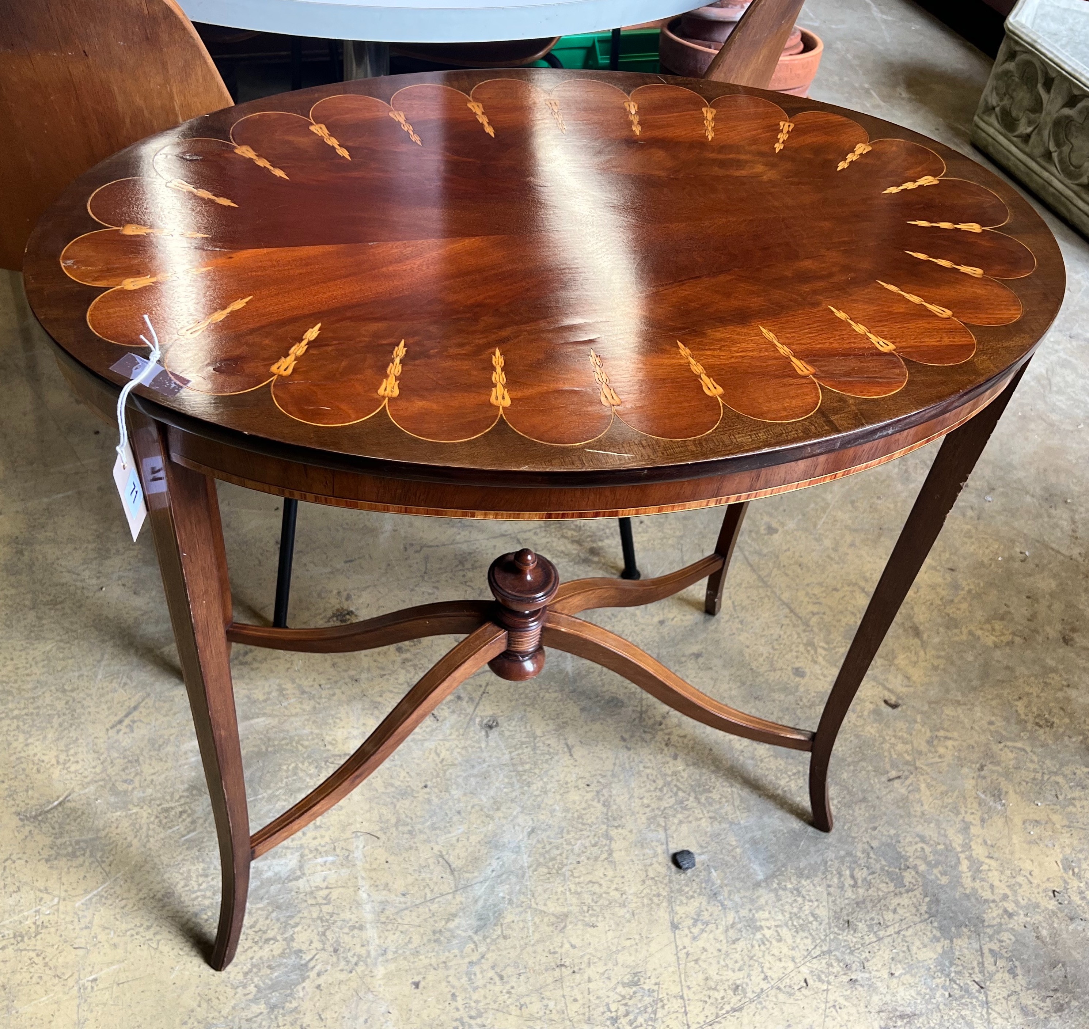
Q: What does the white paper auction tag at <130, 490> measure lengthwise? Reply in plain English.
A: Estimated 0.3 feet.
Q: I need to know which is larger in reality, the oval mahogany table at <536, 353> or the terracotta plant pot at <706, 49>. Reply in plain English.
A: In real life, the oval mahogany table.
Q: Which is more close to camera, the tapered table leg at <202, 651> or the terracotta plant pot at <706, 49>? Reply in plain English.
A: Looks like the tapered table leg.
Q: Determine whether the tapered table leg at <202, 651> is narrower than 0.07 feet. (yes/no)
A: no
